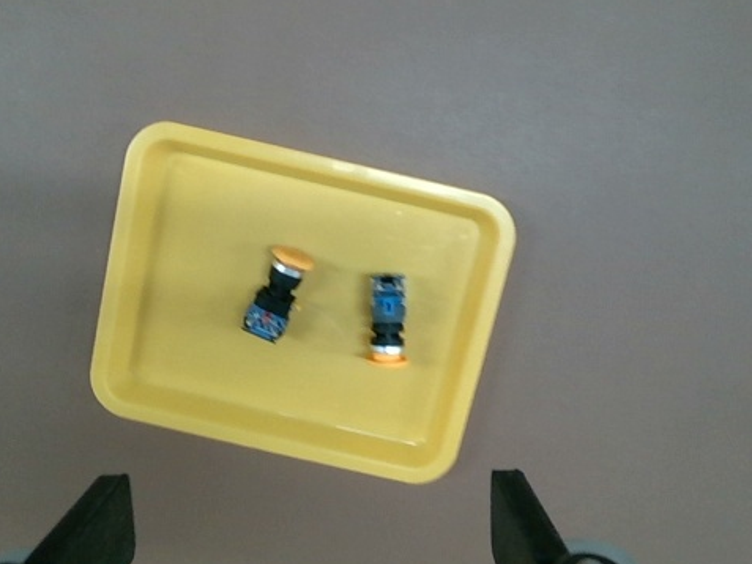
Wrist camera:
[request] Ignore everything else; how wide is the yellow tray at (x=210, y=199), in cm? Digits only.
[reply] 33.1
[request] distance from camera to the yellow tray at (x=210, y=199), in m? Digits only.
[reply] 0.536
